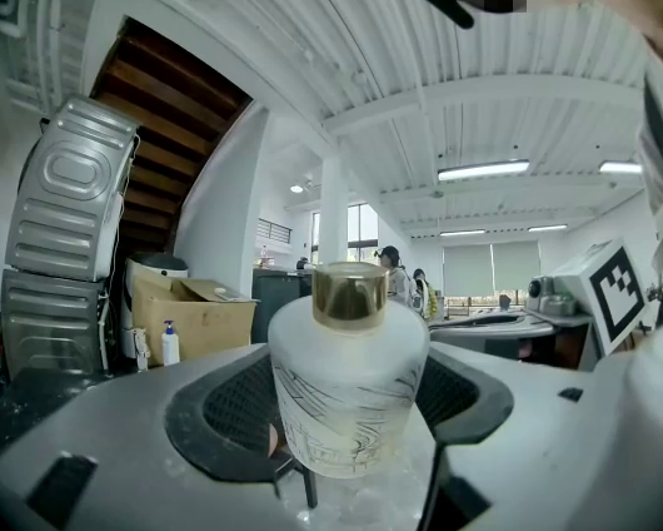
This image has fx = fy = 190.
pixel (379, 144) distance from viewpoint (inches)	80.8
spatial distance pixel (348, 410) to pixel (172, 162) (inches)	89.4
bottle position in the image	(347, 388)
